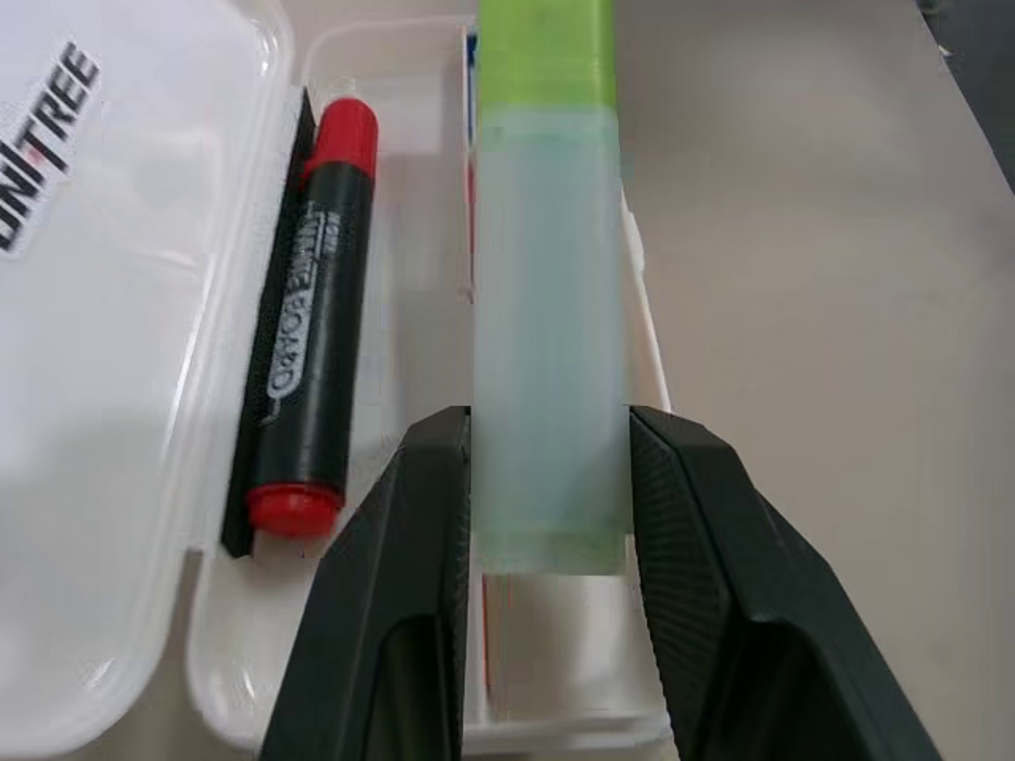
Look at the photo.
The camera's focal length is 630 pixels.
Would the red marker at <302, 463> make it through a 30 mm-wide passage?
Yes.

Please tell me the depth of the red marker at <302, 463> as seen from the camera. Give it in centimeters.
11.4 cm.

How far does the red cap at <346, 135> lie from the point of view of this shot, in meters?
0.161 m.

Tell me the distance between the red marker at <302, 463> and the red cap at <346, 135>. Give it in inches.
3.6 in.

